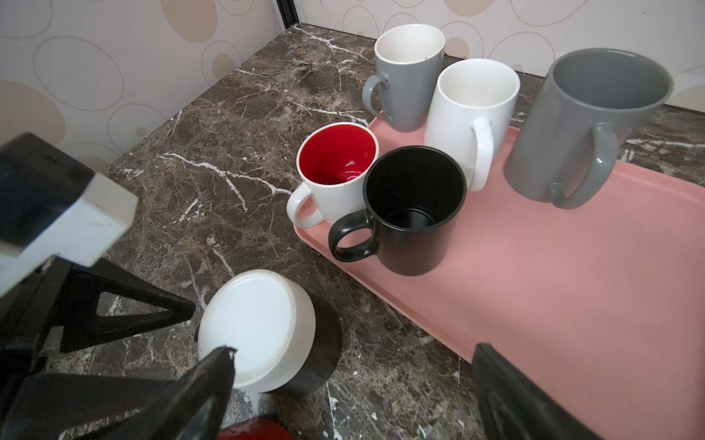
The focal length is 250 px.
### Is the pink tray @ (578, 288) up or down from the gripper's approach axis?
down

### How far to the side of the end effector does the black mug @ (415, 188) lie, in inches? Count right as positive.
2.7

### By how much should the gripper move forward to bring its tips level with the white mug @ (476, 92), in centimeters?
25.6

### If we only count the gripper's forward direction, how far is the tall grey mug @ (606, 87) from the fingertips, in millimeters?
183

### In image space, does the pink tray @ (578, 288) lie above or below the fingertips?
Above.

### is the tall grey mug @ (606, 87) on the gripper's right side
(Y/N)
Y.

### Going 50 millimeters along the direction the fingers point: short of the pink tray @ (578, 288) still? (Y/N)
Y.

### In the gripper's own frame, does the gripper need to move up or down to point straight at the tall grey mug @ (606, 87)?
up

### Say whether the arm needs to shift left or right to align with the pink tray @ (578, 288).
right

